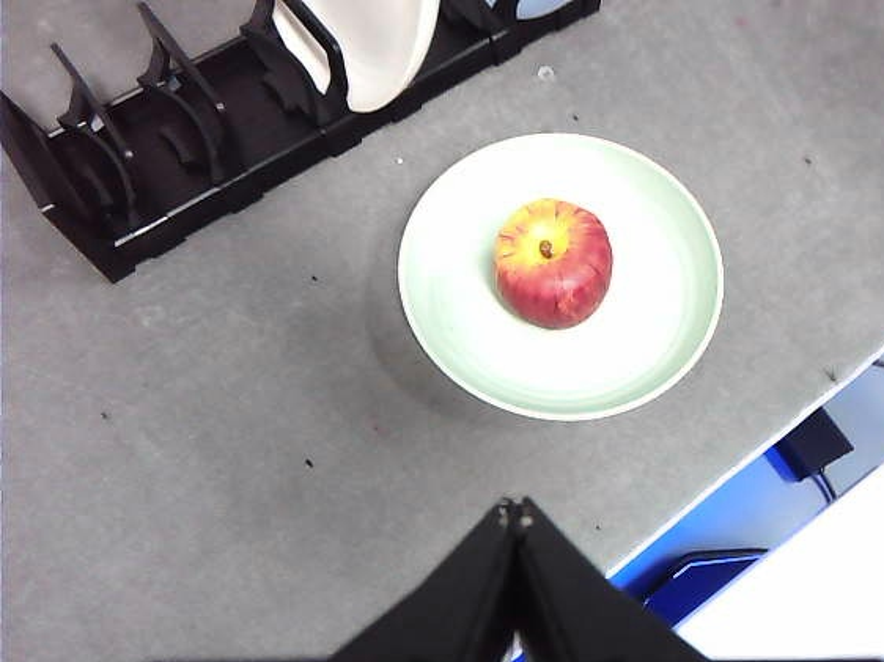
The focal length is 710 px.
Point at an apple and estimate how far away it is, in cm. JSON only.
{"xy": [554, 250], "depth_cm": 39.9}
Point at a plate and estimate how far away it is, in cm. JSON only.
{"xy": [600, 368], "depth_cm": 43.6}
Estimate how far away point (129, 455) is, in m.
0.415
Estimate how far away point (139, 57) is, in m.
0.520
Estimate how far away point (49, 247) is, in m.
0.462
